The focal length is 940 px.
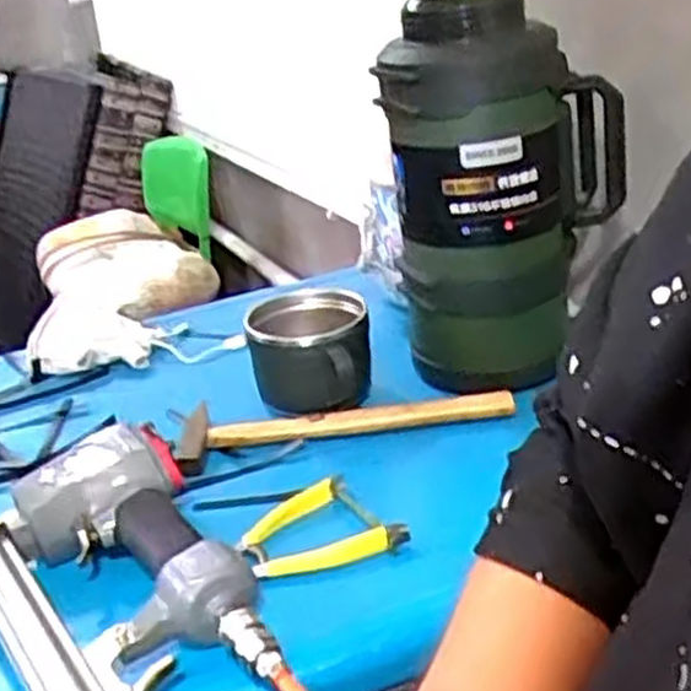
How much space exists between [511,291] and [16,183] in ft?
6.56

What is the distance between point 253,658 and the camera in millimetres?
498

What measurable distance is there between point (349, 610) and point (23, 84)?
2.14 meters

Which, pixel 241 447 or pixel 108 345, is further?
pixel 108 345

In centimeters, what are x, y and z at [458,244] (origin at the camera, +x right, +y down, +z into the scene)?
(9.3, -8.3, 77.0)

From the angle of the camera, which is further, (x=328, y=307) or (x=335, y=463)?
(x=328, y=307)

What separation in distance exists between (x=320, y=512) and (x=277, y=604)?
102mm

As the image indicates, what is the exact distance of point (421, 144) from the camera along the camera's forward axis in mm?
742

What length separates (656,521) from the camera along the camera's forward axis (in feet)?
0.93

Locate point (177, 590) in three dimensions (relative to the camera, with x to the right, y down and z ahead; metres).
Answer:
(-0.097, 0.141, 0.543)

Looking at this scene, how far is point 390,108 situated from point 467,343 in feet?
0.67

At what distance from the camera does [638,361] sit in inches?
10.48

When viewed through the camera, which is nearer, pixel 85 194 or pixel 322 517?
pixel 322 517

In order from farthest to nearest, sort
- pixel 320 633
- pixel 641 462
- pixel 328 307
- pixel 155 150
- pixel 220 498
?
pixel 155 150, pixel 328 307, pixel 220 498, pixel 320 633, pixel 641 462

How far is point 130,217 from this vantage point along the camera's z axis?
206.8cm

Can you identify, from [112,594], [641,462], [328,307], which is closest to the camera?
[641,462]

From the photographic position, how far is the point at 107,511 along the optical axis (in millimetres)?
632

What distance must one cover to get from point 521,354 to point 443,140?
19.2cm

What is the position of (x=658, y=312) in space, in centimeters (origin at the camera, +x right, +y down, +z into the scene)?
(8.6, -0.9, 25.8)

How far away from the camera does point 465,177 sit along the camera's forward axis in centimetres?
72.8

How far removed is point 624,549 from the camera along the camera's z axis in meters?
0.30

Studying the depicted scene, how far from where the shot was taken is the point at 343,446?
2.492 feet

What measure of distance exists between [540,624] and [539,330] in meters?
0.49
